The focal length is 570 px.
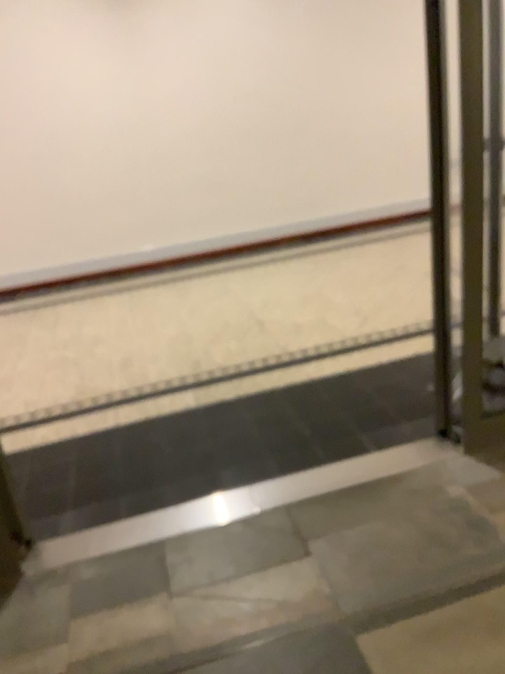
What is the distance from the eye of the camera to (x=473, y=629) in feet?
4.92

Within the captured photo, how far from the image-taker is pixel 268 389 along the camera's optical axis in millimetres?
2947

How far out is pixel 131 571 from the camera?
73.0 inches

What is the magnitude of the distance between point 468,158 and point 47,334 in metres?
3.34

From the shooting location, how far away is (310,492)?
6.87 ft

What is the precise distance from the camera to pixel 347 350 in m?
3.28

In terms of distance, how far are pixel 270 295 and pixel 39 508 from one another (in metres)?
2.59

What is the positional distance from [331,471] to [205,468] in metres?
0.52

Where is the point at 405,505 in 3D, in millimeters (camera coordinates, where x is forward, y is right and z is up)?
(1964, 530, -605)

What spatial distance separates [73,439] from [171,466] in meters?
0.60

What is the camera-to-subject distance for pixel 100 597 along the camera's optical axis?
5.79ft

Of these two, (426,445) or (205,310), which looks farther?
(205,310)

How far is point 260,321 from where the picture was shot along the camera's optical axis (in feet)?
12.9

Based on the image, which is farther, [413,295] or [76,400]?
[413,295]

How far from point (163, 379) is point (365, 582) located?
71.7 inches

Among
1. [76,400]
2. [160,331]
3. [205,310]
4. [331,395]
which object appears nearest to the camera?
[331,395]

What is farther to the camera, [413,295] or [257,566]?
[413,295]

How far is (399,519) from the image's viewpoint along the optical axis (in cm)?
190

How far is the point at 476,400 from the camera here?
211 cm

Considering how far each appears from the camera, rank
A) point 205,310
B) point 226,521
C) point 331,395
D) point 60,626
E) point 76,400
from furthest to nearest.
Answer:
point 205,310, point 76,400, point 331,395, point 226,521, point 60,626

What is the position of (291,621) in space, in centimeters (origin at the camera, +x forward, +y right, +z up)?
(161, 11, -82)

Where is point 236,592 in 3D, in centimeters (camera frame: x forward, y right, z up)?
(170, -4, -78)

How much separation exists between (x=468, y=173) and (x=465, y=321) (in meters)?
0.50
